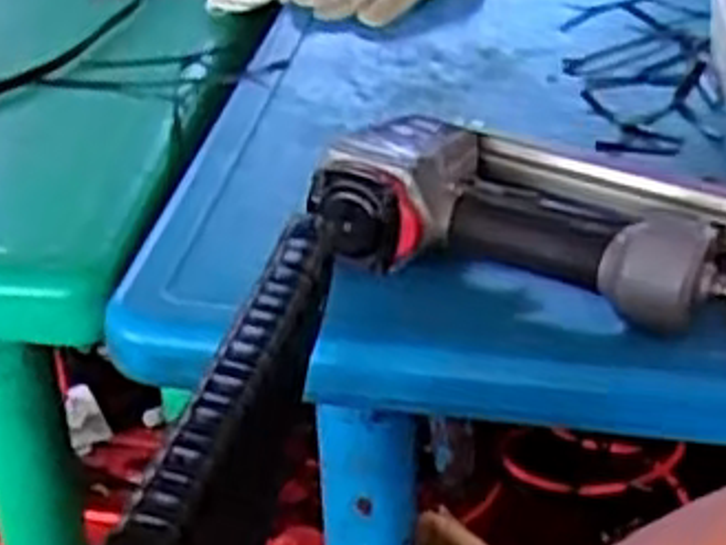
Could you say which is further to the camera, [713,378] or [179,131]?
[179,131]

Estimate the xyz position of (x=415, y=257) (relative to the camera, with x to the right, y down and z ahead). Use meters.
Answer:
(0.027, -0.008, 0.652)

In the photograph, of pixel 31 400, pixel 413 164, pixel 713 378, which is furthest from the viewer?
pixel 31 400

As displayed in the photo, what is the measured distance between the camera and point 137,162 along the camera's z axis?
81.6 cm

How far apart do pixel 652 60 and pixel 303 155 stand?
0.294 metres

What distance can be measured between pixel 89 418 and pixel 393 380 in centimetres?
79.8

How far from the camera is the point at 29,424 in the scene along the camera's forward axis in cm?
83.6

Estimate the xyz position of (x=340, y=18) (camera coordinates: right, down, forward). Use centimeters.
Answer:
(-1.7, -19.9, 102.1)

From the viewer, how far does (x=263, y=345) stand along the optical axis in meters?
0.408

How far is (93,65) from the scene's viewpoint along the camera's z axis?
3.236 ft

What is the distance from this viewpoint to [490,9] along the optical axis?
3.378ft

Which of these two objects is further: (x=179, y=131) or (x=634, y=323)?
(x=179, y=131)

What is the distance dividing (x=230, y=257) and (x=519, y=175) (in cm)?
17.1

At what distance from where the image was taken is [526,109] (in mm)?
879

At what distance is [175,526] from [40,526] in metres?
0.581

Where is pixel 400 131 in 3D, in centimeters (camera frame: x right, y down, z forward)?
(2.0, -7.5, 69.0)

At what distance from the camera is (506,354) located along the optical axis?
0.607m

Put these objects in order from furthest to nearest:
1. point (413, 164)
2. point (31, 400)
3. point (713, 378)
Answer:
point (31, 400)
point (413, 164)
point (713, 378)

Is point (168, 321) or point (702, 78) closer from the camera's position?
point (168, 321)

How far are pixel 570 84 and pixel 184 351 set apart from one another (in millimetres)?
400

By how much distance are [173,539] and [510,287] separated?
0.357 metres

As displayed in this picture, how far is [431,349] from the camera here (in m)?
0.609

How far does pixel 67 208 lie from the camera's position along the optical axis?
2.459 ft
